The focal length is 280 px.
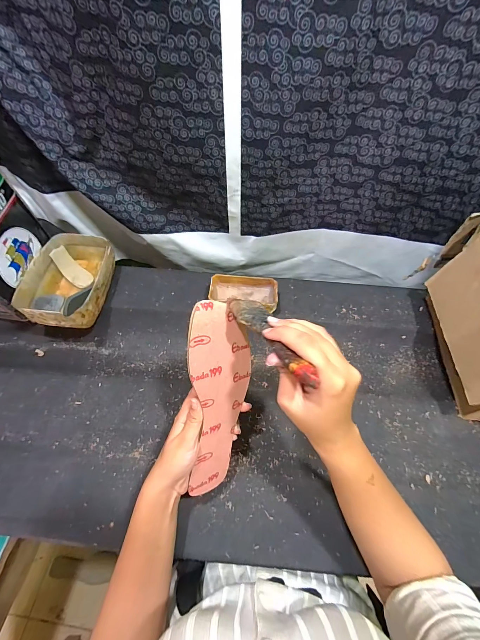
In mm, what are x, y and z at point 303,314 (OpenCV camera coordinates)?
(122, -10, 546)

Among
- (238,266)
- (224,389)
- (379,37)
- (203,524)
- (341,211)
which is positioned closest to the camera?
(224,389)

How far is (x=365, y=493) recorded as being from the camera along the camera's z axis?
0.27 metres

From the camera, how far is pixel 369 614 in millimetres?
341

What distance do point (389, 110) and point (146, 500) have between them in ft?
2.30

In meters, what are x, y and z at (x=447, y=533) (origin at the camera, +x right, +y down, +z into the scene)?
(0.277, 0.284, 0.376)

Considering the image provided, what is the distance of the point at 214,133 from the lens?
0.51 meters

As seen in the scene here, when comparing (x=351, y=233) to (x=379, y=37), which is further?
(x=351, y=233)

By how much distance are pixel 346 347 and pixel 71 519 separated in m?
0.51

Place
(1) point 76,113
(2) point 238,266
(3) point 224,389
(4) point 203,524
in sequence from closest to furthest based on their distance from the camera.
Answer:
1. (3) point 224,389
2. (4) point 203,524
3. (1) point 76,113
4. (2) point 238,266

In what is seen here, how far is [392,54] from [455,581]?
681mm

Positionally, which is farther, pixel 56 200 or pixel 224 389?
pixel 56 200

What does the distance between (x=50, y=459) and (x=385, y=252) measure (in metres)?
0.85

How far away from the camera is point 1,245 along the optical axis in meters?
0.45

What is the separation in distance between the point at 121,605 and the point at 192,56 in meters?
0.71

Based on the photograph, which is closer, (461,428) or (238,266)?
(461,428)

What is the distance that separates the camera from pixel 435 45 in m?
0.42

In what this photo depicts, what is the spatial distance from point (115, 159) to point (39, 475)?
58.6 centimetres

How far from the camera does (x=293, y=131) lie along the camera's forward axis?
1.667 ft

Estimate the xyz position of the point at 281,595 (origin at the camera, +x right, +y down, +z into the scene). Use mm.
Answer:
(40, 270, 276)

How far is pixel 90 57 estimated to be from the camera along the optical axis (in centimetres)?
43.6

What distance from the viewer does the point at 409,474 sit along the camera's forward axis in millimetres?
413

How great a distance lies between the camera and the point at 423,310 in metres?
0.55
